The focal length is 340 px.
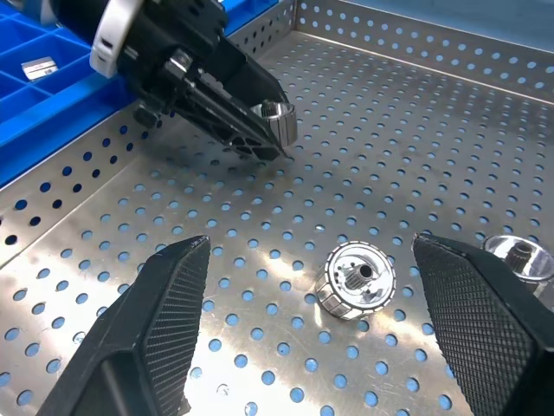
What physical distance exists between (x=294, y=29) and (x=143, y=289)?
42.7cm

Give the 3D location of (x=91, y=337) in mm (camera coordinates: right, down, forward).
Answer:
(-32, 23, 61)

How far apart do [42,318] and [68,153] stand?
0.315 ft

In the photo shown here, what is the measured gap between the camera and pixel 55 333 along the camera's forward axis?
0.178 meters

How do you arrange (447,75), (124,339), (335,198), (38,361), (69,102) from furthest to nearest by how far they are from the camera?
(447,75), (335,198), (69,102), (38,361), (124,339)

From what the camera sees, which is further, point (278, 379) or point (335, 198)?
point (335, 198)

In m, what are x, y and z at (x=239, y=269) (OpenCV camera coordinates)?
(-0.021, 0.037, 0.210)

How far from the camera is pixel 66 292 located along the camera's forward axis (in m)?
0.192

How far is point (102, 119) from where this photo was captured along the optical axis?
0.751ft

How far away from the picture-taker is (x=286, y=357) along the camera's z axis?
0.178m

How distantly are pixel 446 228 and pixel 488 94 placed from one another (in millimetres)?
204

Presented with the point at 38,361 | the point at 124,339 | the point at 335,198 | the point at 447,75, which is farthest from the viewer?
the point at 447,75

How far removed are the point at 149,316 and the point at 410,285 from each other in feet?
0.597

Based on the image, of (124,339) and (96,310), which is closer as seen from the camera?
(124,339)

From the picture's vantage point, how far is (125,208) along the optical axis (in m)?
0.232

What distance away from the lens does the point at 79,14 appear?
171 millimetres

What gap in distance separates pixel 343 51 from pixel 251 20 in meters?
0.117

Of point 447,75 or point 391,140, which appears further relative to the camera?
point 447,75

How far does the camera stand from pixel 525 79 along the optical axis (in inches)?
13.60

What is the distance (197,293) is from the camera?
93 millimetres

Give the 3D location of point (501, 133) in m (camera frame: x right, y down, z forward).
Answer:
(0.211, -0.068, 0.314)

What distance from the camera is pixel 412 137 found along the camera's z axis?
30.1cm
